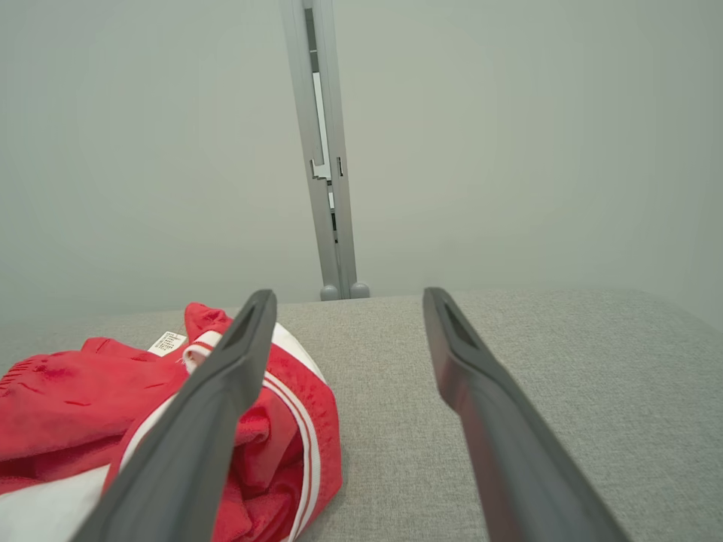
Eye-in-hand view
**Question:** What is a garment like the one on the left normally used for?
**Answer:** Wearing on the body

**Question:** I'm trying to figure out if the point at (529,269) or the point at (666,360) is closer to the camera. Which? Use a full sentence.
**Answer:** Out of the point at (529,269) and the point at (666,360), closest to the camera is the point at (666,360).

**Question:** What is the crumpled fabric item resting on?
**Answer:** It is resting on the grey speckled surface.

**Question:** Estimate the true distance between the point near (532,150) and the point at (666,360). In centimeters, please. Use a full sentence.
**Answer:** From the point near (532,150) to the point at (666,360) it is 42.0 cm.

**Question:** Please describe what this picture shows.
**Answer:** Two grey gripper fingers reach over a grey speckled surface where a crumpled red and white garment lies, with pale panels and a metal upright behind.

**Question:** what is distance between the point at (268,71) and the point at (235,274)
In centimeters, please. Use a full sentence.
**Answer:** The segment joining the point at (268,71) and the point at (235,274) has a length of 37.7 cm.

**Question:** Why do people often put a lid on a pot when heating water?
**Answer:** The lid keeps the heat in, so the water boils faster.

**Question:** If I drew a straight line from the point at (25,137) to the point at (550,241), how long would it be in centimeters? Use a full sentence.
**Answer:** The segment joining the point at (25,137) and the point at (550,241) has a length of 97.9 cm.

